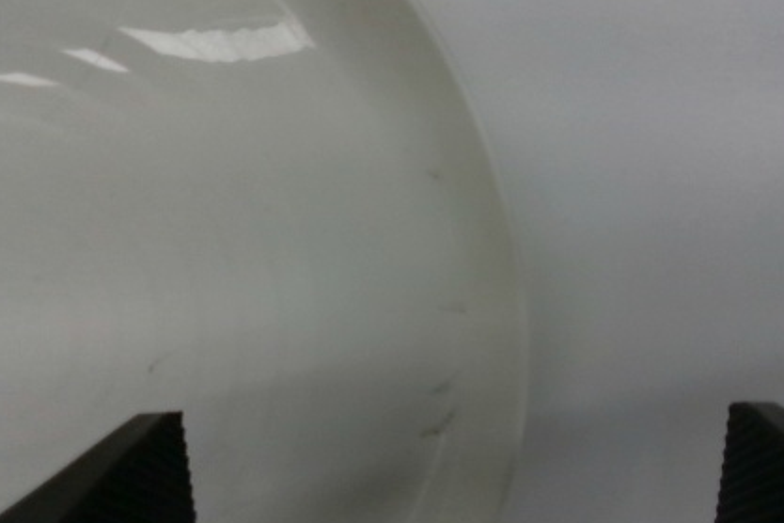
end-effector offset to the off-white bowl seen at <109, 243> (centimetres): left: 6, up: 2, forward: 3
